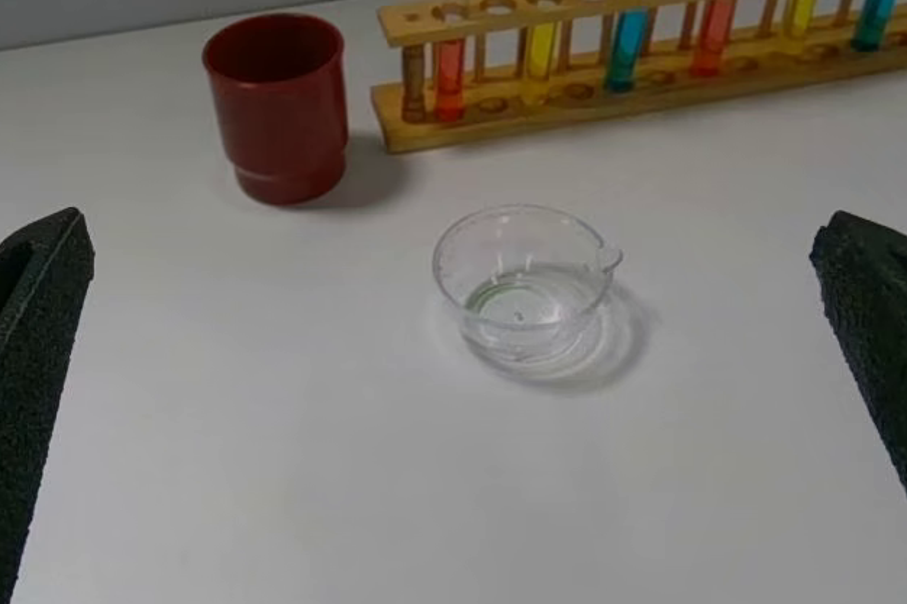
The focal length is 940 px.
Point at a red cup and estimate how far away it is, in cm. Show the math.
Location: (274, 52)
Endpoints: (270, 15), (282, 203)
Size in the image = √((282 - 270)² + (203 - 15)²) = 188 px
True size ≈ 11.2 cm
Depth = focal length · true size / size in the image = 940 · 11.2 / 188 = 56.0 cm
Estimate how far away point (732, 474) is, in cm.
40.9
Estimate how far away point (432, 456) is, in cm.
42.8
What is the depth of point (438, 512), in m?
0.406
